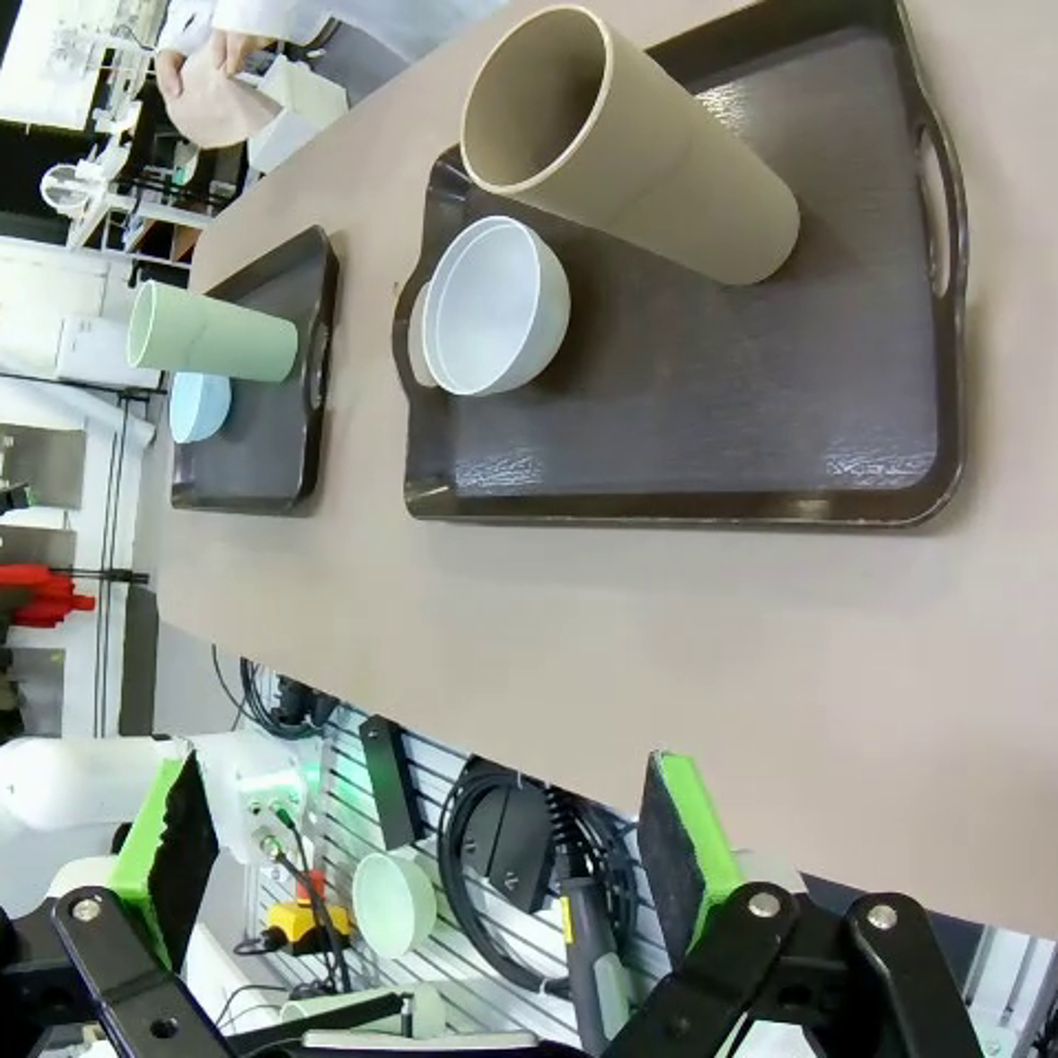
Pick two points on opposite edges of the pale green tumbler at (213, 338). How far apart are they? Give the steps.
Actual span ≈ 7.1 cm
Opposite edges: (208, 372), (219, 300)
Span in the image = √((219 − 208)² + (372 − 300)²) = 73 px
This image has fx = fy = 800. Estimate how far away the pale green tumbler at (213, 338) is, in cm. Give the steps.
Depth = focal length × actual span ÷ span in the image = 800 × 7.1 ÷ 73 = 77.8 cm
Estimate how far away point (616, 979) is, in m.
0.545
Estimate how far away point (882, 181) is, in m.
0.308
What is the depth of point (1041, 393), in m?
0.252
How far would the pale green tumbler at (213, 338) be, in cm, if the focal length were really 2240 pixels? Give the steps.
Depth = focal length × actual span ÷ span in the image = 2240 × 7.1 ÷ 73 = 217.9 cm
